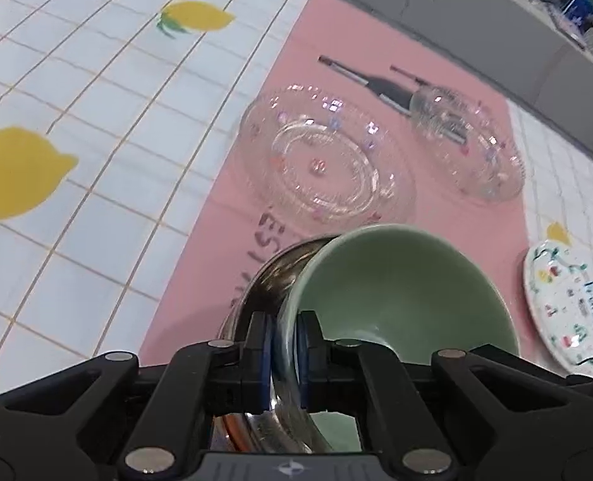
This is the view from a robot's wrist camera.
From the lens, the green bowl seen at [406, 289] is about 18 cm away.
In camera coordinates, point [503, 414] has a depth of 7 cm.
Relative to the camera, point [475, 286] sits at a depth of 17 cm.
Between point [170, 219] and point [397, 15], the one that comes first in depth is point [170, 219].
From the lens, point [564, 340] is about 36 cm away.
